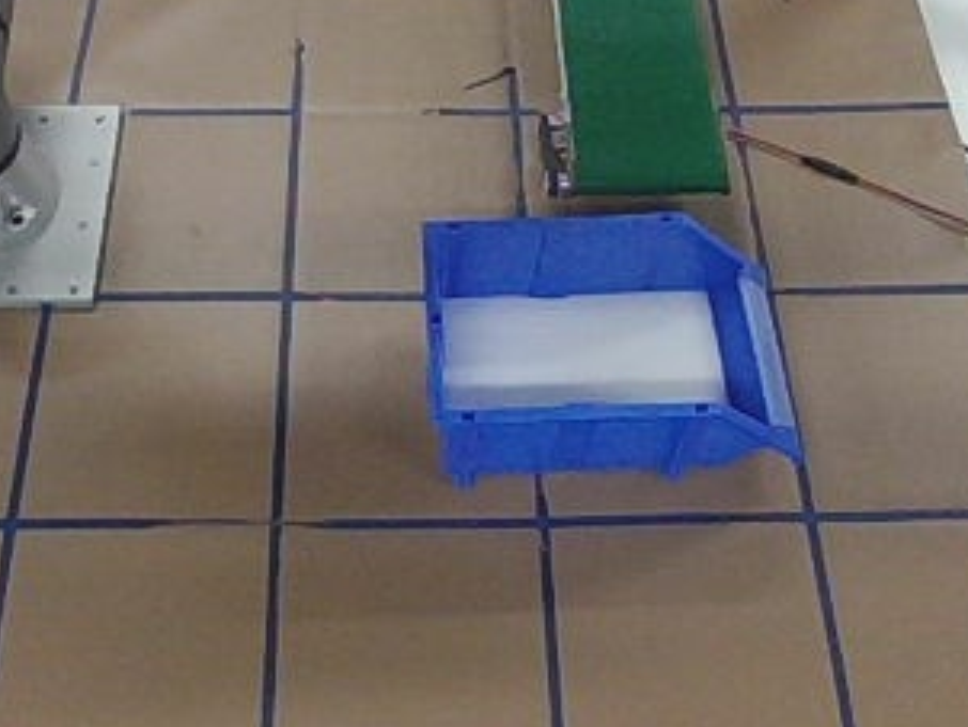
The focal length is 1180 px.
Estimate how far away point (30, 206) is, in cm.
118.7
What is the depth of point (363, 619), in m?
1.021
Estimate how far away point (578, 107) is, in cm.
120.9
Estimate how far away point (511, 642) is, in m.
1.008
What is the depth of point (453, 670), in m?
0.998
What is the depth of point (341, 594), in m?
1.030
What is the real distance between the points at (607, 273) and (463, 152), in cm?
24.0
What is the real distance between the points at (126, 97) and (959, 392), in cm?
91.2
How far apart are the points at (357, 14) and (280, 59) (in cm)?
10.9
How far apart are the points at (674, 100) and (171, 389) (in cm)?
58.7
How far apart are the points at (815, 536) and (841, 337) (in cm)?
21.2
